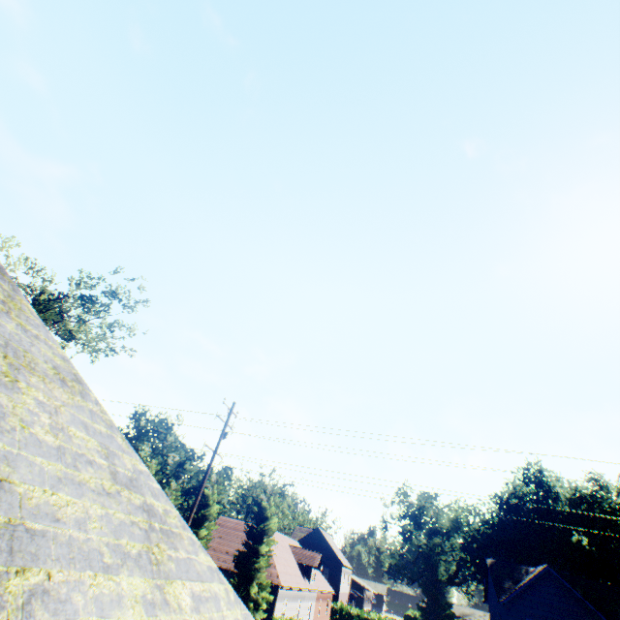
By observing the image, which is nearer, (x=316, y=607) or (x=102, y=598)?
(x=102, y=598)

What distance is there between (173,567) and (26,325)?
383cm

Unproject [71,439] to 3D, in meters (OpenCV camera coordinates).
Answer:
(-2.77, 1.50, 3.60)

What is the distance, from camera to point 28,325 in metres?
4.48

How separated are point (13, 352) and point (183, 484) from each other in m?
40.8

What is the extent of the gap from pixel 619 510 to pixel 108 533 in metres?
70.7

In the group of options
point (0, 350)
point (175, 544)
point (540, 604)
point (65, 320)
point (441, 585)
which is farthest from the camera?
point (441, 585)

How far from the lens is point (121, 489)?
3.81 m

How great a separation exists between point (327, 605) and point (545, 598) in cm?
2691

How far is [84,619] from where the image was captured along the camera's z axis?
7.57 feet

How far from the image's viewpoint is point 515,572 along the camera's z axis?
3875 centimetres

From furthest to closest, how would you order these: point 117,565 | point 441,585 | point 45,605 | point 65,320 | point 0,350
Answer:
point 441,585, point 65,320, point 0,350, point 117,565, point 45,605

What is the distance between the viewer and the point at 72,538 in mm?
2695

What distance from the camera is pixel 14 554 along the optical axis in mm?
2176

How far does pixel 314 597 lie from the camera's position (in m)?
37.4

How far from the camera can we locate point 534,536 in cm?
4884

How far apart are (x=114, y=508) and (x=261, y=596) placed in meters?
31.7

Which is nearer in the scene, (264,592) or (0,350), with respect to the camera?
(0,350)

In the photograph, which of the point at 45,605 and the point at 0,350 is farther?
the point at 0,350

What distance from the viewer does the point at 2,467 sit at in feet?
8.39

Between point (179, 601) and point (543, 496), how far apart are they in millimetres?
70945

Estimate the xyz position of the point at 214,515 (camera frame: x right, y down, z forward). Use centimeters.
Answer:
(-937, 2022, 3045)

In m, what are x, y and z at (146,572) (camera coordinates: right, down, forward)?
(-1.70, 2.73, 3.23)
